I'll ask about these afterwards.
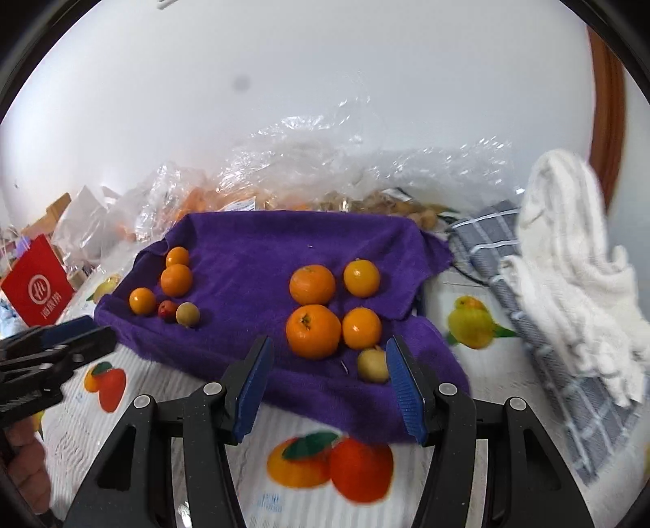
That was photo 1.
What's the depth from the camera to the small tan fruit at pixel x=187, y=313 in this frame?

208 millimeters

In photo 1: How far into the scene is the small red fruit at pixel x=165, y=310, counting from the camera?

212 millimeters

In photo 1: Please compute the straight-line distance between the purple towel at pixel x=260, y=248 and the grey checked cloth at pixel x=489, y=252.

268 millimeters

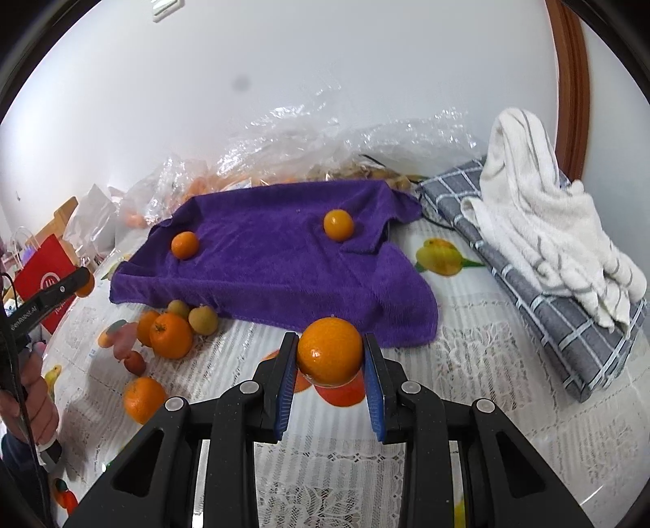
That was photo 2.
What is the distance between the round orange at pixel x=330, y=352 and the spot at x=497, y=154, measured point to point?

345 millimeters

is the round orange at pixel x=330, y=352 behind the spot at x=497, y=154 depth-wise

no

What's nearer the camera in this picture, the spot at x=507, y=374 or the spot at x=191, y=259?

the spot at x=507, y=374

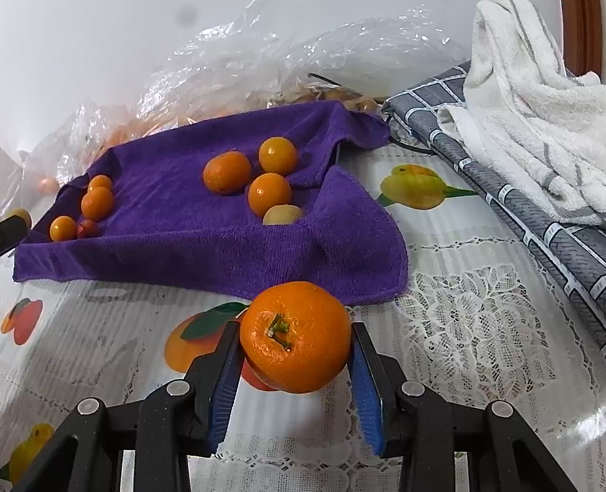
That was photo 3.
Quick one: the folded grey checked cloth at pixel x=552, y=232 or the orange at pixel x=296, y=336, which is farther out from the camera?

the folded grey checked cloth

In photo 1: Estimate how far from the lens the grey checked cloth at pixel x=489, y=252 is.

226 millimeters

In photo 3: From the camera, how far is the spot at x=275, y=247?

155 millimeters

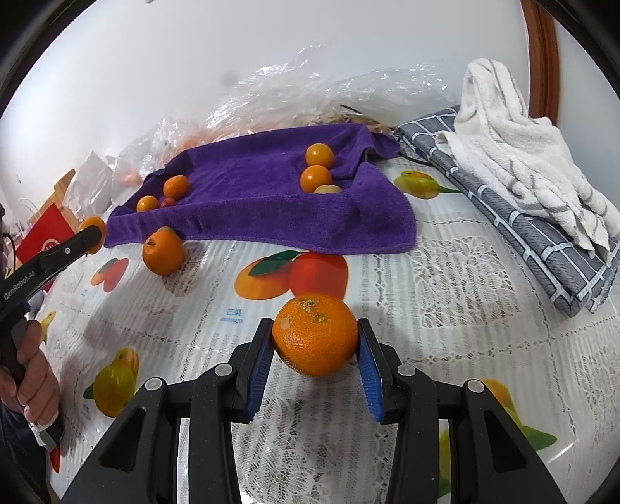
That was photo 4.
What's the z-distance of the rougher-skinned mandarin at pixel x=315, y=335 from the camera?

95 millimeters

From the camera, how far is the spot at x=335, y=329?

97 millimeters

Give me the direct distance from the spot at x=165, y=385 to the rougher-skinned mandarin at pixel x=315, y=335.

62 millimeters

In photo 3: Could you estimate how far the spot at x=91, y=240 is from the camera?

190 millimeters

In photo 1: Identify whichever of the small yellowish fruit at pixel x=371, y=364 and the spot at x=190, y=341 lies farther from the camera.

the spot at x=190, y=341

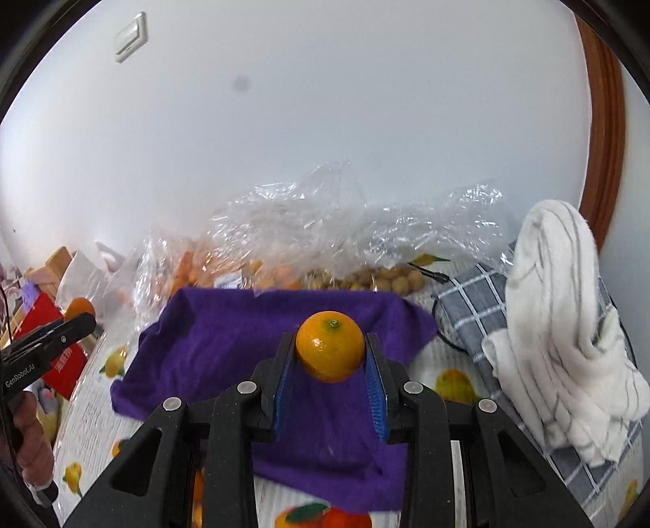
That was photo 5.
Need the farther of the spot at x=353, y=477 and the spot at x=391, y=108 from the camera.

the spot at x=391, y=108

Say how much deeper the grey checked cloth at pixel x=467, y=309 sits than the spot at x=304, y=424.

32 millimeters

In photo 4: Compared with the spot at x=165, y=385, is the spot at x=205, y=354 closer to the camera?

no

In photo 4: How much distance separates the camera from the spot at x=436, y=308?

133 millimeters

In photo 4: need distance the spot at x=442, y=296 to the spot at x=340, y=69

361 millimeters

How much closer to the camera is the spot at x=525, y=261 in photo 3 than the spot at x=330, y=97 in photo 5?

115 millimeters

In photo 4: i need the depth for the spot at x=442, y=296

138 millimeters

